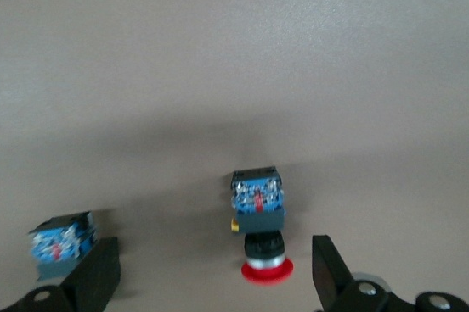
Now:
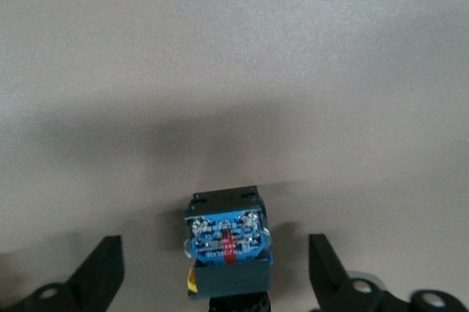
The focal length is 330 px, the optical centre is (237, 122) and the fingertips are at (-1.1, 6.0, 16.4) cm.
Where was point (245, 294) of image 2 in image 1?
[268, 232]
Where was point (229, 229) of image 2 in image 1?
[259, 190]
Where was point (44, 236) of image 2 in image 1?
[135, 198]
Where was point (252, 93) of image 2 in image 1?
[272, 105]
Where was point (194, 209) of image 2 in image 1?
[237, 179]
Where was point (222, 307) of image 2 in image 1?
[253, 239]
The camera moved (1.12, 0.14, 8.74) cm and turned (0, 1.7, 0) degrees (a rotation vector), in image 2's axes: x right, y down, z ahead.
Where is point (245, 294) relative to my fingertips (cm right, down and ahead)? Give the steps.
In image 1: (268, 232)
Lens distortion: small
Without the rotation = (268, 232) rotated by (0, -1.7, 0) degrees = (258, 232)
Shift in y = 232 - 294 = -62 px
Pixels from centre = 232 - 122 = 110 px
Depth = (focal length · move down - pixels from centre · move ahead) / shift = (330 · 0.14 - 110 · 8.74) / (-62) = (46.2 - 961.4) / (-62) = -915.2 / (-62) = 14.8 cm
Right of the camera = (x - centre x) · depth / focal length = (245 - 237) · 14.8 / 330 = 0.4 cm
Down from the camera = (y - centre y) · depth / focal length = (294 - 122) · 14.8 / 330 = 7.7 cm
From the fingertips = (right, down, depth) - fingertips = (0.4, 7.7, 14.8) - (-1.1, 6.0, 16.4) = (1.5, 1.7, -1.6) cm
Would the fingertips close on that exact spot? maybe
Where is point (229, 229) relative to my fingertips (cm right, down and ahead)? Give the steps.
In image 1: (259, 190)
Lens distortion: small
Without the rotation = (259, 190) rotated by (0, -1.7, 0) degrees = (249, 190)
Shift in y = 190 - 229 = -39 px
Pixels from centre = 190 - 122 = 68 px
Depth = (focal length · move down - pixels from centre · move ahead) / shift = (330 · 0.14 - 68 · 8.74) / (-39) = (46.2 - 594.32) / (-39) = -548.12 / (-39) = 14.1 cm
Right of the camera = (x - centre x) · depth / focal length = (229 - 237) · 14.1 / 330 = -0.3 cm
Down from the camera = (y - centre y) · depth / focal length = (229 - 122) · 14.1 / 330 = 4.6 cm
From the fingertips = (right, down, depth) - fingertips = (-0.3, 4.6, 14.1) - (-1.1, 6.0, 16.4) = (0.8, -1.4, -2.3) cm
Would the fingertips close on that exact spot? maybe
